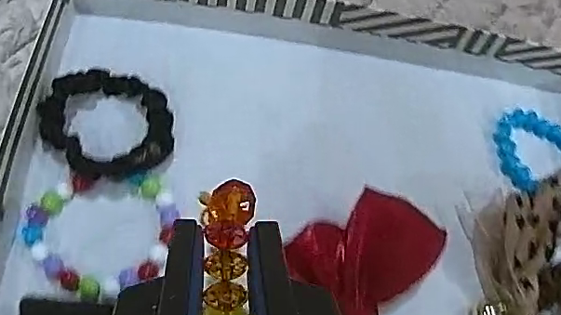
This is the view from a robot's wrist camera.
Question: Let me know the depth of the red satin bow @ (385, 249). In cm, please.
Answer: Close to 24.0 cm.

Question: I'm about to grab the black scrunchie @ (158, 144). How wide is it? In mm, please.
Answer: Best guess: 66 mm.

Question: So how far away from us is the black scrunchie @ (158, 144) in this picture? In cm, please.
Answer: The camera is 27.1 cm from the black scrunchie @ (158, 144).

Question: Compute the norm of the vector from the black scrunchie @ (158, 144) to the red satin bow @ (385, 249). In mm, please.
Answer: It's about 115 mm.

